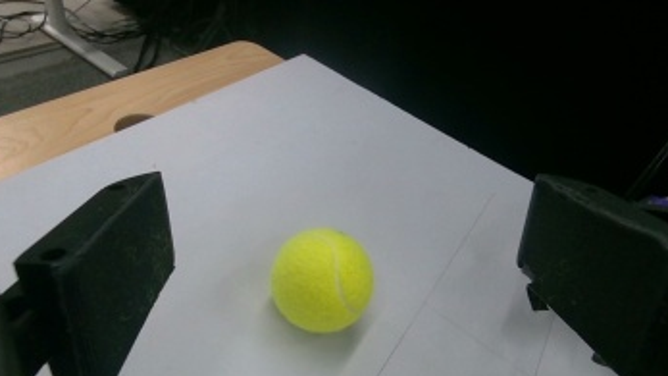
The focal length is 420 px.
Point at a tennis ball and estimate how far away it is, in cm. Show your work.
Pixel: (320, 270)
Opposite edges: (322, 228), (322, 332)
Size in the image = 332 - 228 = 104 px
Real size ≈ 6.3 cm
Depth = focal length × real size / size in the image = 420 × 6.3 / 104 = 25.4 cm
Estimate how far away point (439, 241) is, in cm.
37.5
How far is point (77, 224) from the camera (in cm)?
7.4
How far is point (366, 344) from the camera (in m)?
0.28
